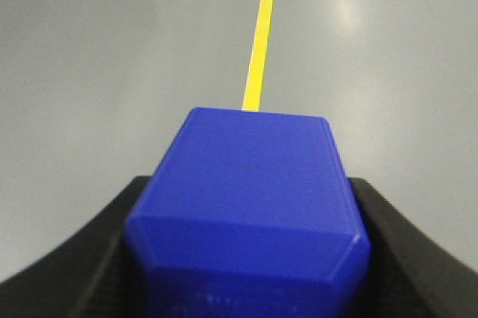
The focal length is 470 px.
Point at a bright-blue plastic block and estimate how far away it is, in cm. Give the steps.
Position in the image: (246, 194)
Endpoints: (125, 223), (363, 223)
Size in pixels = 363 - 125 = 238 px
Real size ≈ 4.6 cm
Distance from the camera = focal length · real size / size in pixels = 470 · 4.6 / 238 = 9.1 cm
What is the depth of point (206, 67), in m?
1.76
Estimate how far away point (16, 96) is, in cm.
160.0
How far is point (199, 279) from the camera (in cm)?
8.6
